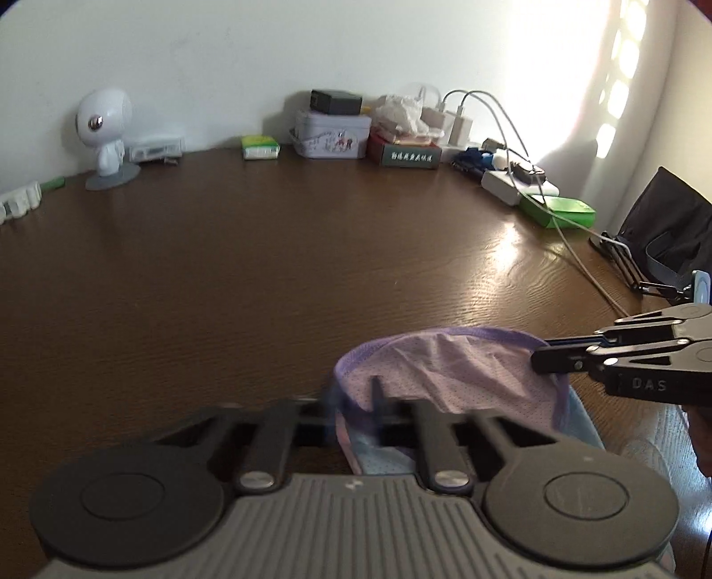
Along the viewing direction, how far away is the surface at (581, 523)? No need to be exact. about 4 cm
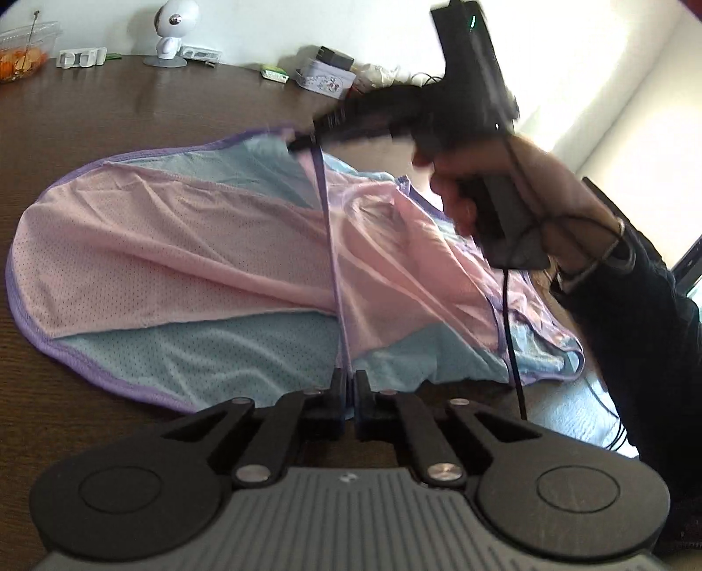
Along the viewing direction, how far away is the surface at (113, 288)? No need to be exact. about 14 cm
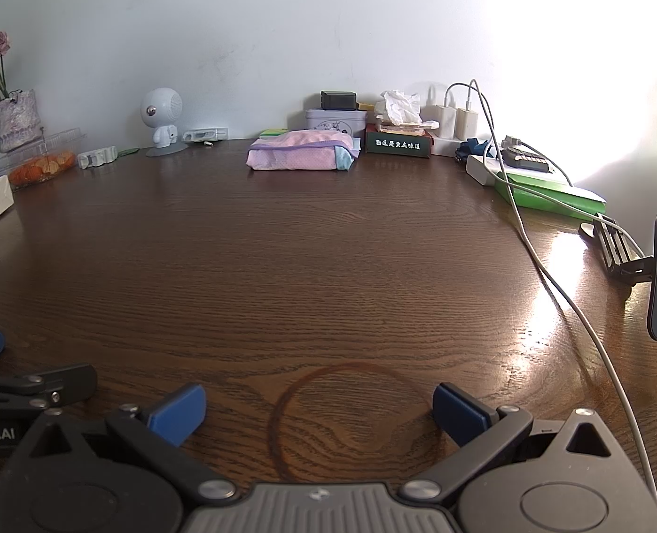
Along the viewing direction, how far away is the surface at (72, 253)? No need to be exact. about 28 cm
